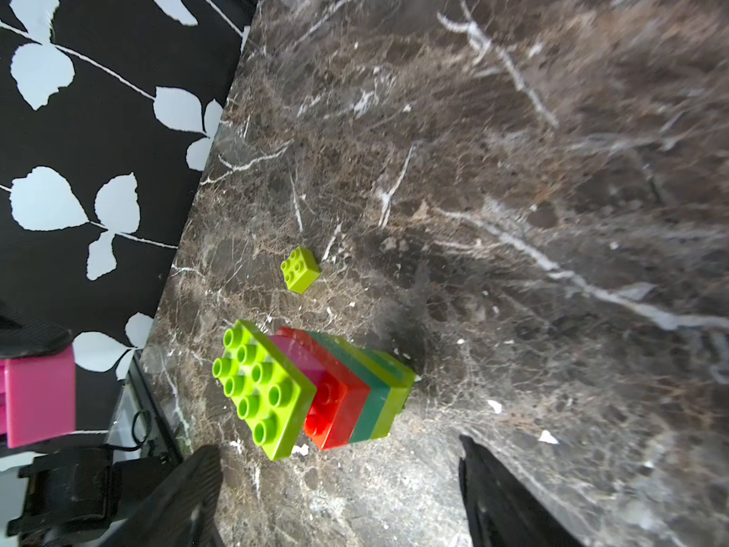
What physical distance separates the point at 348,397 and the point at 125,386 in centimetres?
68.1

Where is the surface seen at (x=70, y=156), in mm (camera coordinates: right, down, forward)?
(-495, -183, 475)

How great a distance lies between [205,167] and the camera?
58.0cm

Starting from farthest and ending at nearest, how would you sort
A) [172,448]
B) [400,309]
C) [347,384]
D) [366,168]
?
[172,448] > [366,168] > [400,309] > [347,384]

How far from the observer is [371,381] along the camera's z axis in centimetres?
16.6

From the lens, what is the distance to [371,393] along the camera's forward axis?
15.9 centimetres

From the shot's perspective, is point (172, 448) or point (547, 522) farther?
point (172, 448)

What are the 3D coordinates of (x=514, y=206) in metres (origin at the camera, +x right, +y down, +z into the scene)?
(0.098, -0.041, 0.213)

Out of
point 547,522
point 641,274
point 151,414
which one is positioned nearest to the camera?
point 547,522

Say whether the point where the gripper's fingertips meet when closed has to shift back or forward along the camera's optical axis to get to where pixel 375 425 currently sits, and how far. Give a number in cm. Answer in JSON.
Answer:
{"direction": "forward", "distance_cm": 7.7}

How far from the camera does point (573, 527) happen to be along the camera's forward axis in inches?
6.23

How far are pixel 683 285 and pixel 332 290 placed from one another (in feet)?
0.745

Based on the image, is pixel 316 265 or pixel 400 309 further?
pixel 316 265

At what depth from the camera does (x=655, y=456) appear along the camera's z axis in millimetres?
149

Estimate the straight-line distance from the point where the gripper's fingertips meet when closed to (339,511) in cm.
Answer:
18.7

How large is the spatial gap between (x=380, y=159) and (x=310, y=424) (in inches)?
9.11

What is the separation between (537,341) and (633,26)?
0.181 metres

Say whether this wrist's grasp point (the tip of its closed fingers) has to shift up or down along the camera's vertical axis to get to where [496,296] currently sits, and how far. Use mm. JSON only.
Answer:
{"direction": "up", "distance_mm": 39}

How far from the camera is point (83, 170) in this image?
49.0 cm

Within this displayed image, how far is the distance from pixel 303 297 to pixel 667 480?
10.61 inches

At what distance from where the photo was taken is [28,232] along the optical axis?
0.456 metres

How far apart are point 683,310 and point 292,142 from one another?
389 millimetres

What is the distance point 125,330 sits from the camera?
58.4 centimetres

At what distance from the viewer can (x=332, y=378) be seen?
0.482 feet

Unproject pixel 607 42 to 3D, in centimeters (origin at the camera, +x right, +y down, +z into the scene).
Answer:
(14.7, -13.1, 20.4)

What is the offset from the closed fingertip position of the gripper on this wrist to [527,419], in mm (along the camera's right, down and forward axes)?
(99, 24, 87)

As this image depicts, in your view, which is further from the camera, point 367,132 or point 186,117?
point 186,117
